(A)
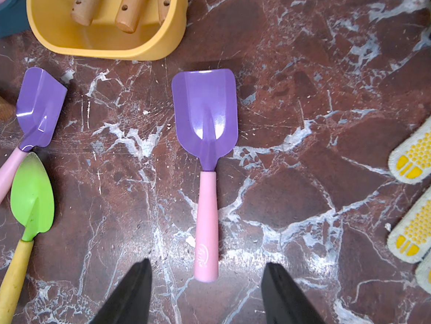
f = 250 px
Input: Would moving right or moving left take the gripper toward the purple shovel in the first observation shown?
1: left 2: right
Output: 1
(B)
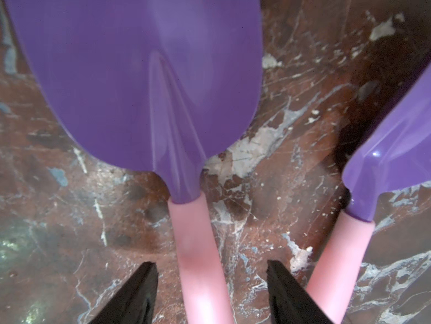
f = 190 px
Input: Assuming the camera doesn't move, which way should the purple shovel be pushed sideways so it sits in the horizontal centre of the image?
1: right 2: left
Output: 2
